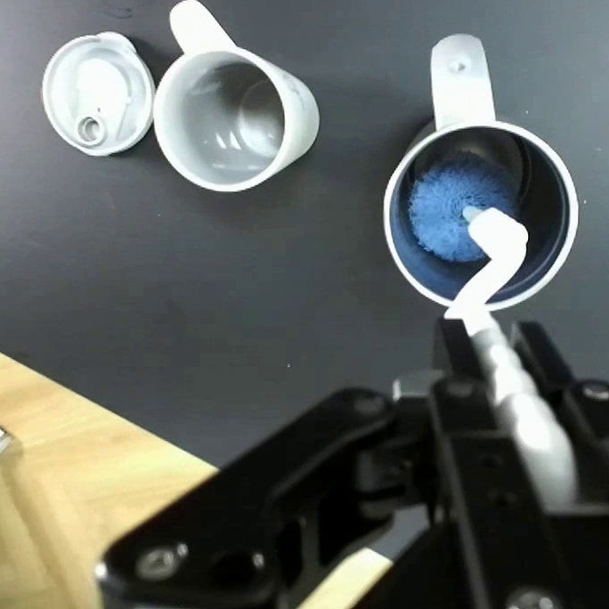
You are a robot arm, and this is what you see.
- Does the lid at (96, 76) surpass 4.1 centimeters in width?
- Yes
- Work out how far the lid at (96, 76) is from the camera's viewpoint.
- 50.9 centimeters
